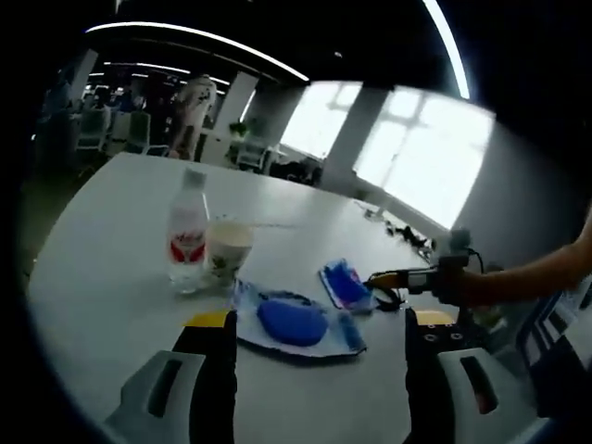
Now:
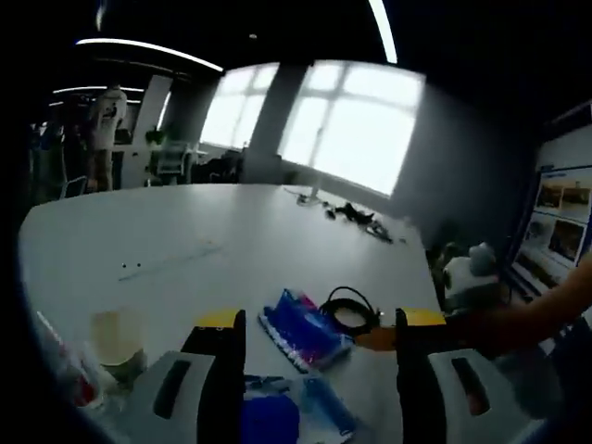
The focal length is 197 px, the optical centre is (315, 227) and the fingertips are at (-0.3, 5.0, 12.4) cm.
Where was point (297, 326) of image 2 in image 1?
[344, 282]
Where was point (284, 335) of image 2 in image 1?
[333, 287]
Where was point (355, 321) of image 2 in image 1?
[385, 298]
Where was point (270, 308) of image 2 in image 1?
[329, 268]
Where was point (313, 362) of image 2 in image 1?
[346, 306]
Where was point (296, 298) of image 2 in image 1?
[348, 268]
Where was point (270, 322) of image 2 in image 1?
[326, 277]
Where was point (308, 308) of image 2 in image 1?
[354, 276]
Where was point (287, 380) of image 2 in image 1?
[327, 307]
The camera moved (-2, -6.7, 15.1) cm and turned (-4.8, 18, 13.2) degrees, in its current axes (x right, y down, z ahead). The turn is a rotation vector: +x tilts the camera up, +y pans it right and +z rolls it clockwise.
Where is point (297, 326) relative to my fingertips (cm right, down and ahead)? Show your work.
Same point in image 1: (344, 282)
Lens distortion: too large to triangulate
Depth by eye ~ 26.5 cm
Right of the camera ~ -2.6 cm
Down from the camera ~ 14.7 cm
From the fingertips = (right, down, depth) - fingertips = (-2.6, 14.7, 26.5) - (-0.3, 5.0, 12.4) = (-2.3, 9.7, 14.1) cm
Between the fingers? no
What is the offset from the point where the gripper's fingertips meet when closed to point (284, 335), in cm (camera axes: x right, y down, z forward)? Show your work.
Same point in image 1: (333, 287)
Lens distortion: too large to triangulate
Depth by eye ~ 26.4 cm
Right of the camera ~ -4.6 cm
Down from the camera ~ 16.3 cm
From the fingertips = (right, down, depth) - fingertips = (-4.6, 16.3, 26.4) - (-0.3, 5.0, 12.4) = (-4.3, 11.3, 14.0) cm
Between the fingers? no
